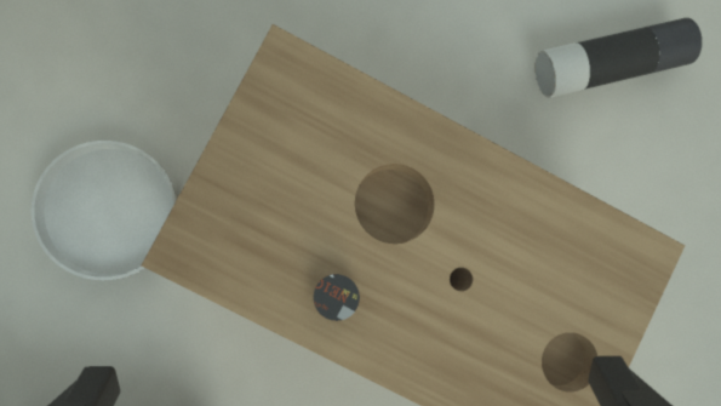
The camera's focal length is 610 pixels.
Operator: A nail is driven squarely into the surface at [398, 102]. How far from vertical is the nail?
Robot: Around 0°
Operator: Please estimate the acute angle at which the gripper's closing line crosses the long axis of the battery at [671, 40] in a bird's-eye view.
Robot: Around 14°
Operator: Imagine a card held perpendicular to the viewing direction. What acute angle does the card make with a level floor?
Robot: Around 7°
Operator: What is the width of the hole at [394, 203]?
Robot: Around 2.6 cm
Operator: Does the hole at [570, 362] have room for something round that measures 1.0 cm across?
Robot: Yes
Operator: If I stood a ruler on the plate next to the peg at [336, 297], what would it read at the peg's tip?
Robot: Around 0.6 cm
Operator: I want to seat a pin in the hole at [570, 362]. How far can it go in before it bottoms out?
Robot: Around 1.1 cm
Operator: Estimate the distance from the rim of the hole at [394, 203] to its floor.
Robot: Around 1.2 cm
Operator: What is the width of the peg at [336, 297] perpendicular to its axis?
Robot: Around 1.4 cm
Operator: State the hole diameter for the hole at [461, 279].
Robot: Around 0.8 cm
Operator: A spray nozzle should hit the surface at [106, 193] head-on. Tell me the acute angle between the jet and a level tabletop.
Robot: Around 90°
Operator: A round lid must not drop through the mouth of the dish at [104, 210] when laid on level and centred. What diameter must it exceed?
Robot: Around 5.6 cm
